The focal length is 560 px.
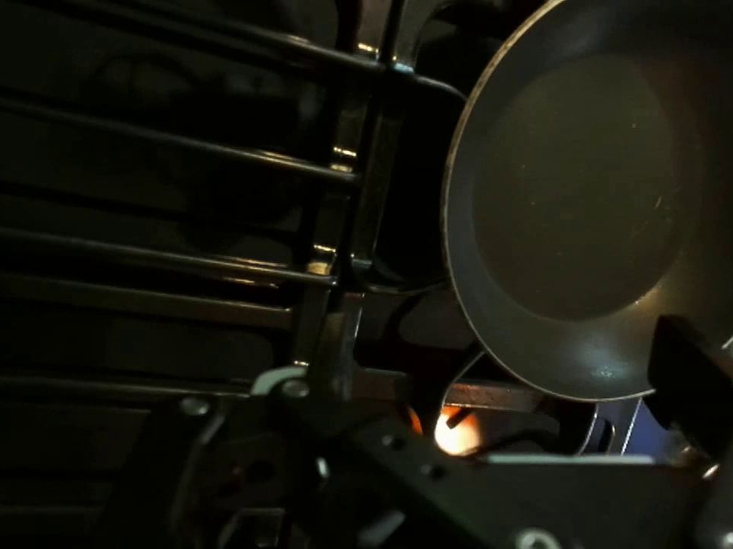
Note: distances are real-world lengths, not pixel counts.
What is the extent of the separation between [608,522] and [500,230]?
0.756 feet

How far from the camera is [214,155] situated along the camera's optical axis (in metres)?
0.25

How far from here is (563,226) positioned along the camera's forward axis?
0.31 m

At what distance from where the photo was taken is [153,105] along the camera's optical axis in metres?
0.28

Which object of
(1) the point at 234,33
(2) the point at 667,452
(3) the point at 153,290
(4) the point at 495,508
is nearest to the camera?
(4) the point at 495,508

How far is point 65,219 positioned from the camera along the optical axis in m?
0.28

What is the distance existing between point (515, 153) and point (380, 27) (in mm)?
93

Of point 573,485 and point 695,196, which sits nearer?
point 573,485

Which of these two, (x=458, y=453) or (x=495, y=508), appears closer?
(x=495, y=508)

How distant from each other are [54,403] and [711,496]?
0.29 metres

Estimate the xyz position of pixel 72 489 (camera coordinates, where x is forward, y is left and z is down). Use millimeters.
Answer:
(300, 153, 113)

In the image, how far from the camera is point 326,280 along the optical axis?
0.29 metres

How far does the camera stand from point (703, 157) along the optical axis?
30.6cm

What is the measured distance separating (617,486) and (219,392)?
242 mm

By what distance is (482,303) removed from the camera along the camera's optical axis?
0.29m

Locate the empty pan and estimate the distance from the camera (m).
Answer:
(580, 183), 0.304 m

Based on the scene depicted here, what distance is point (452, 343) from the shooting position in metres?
0.35

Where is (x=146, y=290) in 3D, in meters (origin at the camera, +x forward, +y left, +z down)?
(0.279, 0.107, 0.008)
